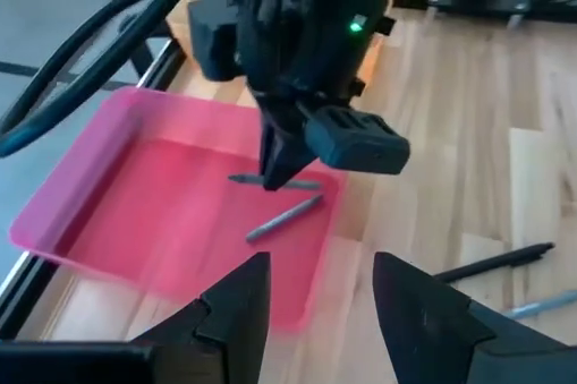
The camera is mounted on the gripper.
<question>If you want to line up with the pink bin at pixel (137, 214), is it a left or a right move?</question>
<answer>left</answer>
<question>How far forward of the tool tip is the pink bin, along the tool axis?</question>
<answer>25.2 centimeters</answer>
